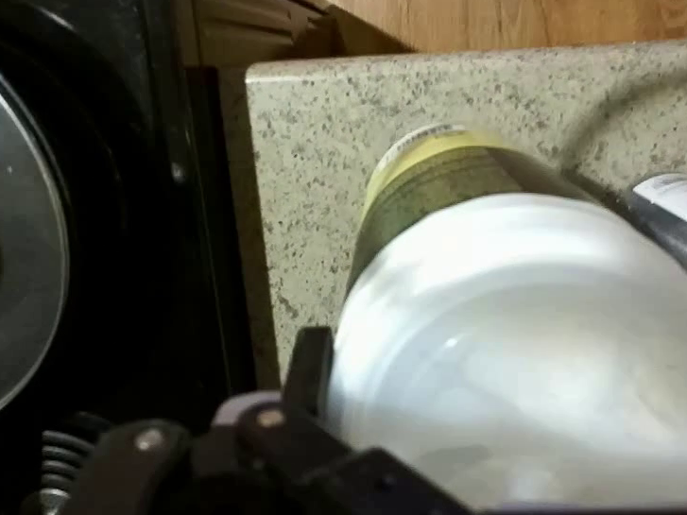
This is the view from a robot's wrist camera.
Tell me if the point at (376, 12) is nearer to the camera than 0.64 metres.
no
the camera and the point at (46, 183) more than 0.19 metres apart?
yes
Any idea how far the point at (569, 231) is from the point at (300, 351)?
0.059 metres
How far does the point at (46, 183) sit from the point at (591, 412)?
0.325 metres
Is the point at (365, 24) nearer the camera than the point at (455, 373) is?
no
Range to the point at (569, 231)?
0.130 metres
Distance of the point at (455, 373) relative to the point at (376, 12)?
1.228 metres
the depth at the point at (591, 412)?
0.126 metres
